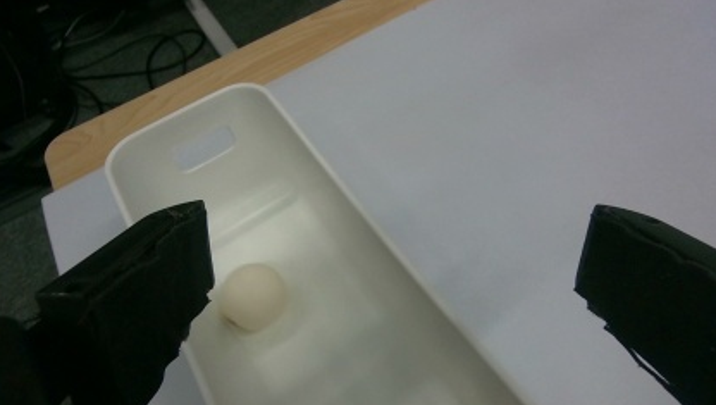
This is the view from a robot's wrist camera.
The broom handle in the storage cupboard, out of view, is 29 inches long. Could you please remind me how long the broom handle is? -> The broom handle is 29 inches long.
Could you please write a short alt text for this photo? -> A pale round object sits in a white plastic container on a covered table, seen between two dark gripper fingers.
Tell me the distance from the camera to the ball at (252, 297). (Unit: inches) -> 9.6
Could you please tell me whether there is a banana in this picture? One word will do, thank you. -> No
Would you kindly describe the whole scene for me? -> A white plastic container holding a single pale, round object rests on a white sheet covering a wooden table. Two dark gripper fingers reach in from the left and right edges of the view. Beyond the table's edge, some dark cables lie on a dark floor.
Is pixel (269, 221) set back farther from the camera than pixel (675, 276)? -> yes
